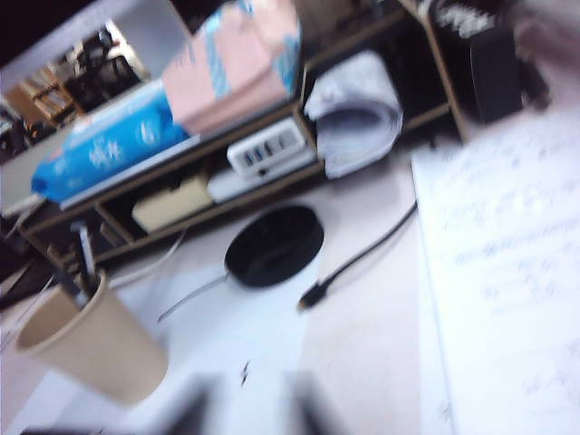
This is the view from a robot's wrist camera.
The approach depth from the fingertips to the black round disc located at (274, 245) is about 26.9 centimeters.
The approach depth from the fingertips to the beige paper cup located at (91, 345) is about 13.4 centimeters.
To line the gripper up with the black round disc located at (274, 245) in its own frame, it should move 1.8 centimeters left and 15.5 centimeters down.
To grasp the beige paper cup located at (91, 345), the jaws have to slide left.
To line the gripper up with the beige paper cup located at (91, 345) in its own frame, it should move 13.6 centimeters left and 14.6 centimeters down.
